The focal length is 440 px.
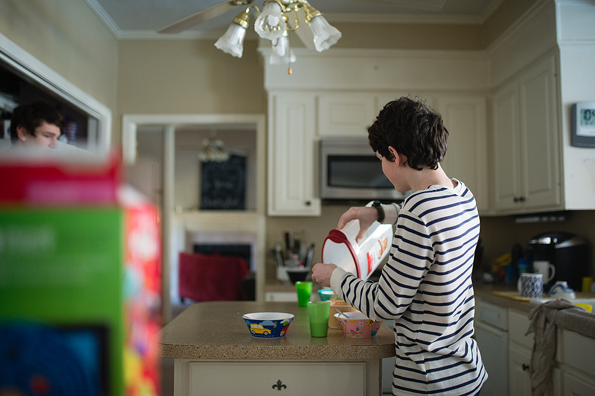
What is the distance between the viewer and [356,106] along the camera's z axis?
3.16 m

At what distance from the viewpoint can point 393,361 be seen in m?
2.47

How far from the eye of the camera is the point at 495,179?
122 inches

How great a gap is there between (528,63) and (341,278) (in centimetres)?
221

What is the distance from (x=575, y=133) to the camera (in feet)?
7.43

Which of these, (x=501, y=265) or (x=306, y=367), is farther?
(x=501, y=265)

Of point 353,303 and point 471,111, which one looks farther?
point 471,111

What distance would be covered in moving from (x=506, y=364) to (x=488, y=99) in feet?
5.98

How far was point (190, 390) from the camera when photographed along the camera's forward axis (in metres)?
1.18

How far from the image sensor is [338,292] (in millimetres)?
1074

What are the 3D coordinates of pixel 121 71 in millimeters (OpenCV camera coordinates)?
(-1398, -1009, 3516)

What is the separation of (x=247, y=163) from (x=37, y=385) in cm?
633

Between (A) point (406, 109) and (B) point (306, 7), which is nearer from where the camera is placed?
(A) point (406, 109)

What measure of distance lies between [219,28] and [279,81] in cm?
72

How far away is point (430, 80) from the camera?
123 inches

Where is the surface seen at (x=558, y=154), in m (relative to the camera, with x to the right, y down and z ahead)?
(1.37, -0.23, 2.32)

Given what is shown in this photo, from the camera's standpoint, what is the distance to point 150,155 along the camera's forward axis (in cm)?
672

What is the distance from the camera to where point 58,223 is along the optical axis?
0.92ft

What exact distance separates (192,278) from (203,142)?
2.03 meters

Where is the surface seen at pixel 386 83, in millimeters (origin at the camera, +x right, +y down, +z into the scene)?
(629, -813, 3123)

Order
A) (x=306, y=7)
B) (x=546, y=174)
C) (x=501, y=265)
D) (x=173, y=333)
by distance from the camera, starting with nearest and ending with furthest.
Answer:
(x=173, y=333)
(x=306, y=7)
(x=546, y=174)
(x=501, y=265)

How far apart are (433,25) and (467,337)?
2.83m

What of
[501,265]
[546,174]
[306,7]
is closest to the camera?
[306,7]
